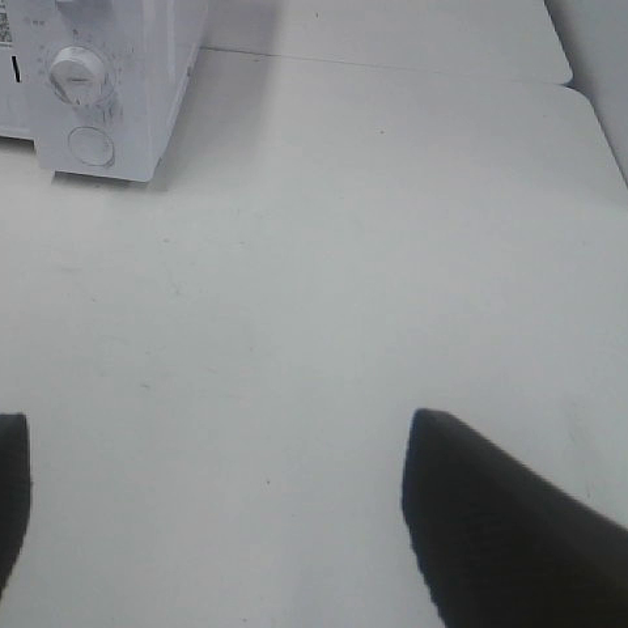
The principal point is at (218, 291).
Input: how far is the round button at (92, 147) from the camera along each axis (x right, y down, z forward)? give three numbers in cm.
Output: (-9.7, -10.9, 50.1)
